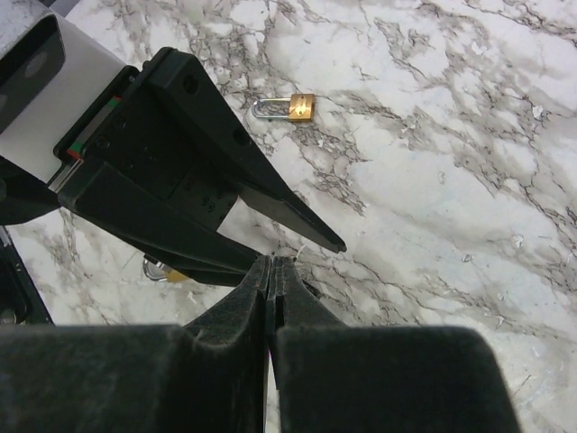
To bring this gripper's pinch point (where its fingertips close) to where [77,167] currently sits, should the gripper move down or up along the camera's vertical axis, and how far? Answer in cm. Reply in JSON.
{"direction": "up", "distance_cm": 3.8}

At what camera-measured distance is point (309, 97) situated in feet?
1.258

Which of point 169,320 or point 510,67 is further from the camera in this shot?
point 169,320

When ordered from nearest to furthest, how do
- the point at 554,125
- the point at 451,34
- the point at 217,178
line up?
the point at 217,178 → the point at 554,125 → the point at 451,34

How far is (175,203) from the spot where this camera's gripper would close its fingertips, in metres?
0.066

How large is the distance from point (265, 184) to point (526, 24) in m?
0.342

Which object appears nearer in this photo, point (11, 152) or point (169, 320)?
point (11, 152)

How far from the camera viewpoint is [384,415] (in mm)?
30

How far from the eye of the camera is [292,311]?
0.086m

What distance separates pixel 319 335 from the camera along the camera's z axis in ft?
0.112

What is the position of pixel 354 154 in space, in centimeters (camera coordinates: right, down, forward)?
(6.7, -6.6, 36.9)

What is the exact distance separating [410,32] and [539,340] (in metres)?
0.321

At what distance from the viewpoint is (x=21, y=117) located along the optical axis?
5.02 inches

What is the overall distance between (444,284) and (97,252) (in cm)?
40.5

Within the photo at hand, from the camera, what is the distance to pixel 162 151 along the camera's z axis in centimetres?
16.2

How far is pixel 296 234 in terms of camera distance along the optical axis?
1.227 ft

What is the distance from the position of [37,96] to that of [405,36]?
36.0 centimetres

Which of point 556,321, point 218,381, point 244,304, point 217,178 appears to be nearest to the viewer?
point 218,381

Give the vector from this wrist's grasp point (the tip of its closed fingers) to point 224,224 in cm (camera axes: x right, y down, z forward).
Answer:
(-6.8, -1.2, 25.1)

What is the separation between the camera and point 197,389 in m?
0.037

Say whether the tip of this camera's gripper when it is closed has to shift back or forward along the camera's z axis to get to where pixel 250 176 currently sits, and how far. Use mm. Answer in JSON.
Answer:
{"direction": "forward", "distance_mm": 22}

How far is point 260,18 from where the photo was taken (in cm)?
43.5

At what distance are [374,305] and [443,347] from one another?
0.320 meters

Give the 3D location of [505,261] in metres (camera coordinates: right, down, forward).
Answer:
(0.191, 0.038, 0.312)

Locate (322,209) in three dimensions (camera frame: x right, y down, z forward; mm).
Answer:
(33, -9, 370)

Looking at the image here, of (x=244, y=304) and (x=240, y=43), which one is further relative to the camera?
(x=240, y=43)

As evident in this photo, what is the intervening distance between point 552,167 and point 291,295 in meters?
0.325
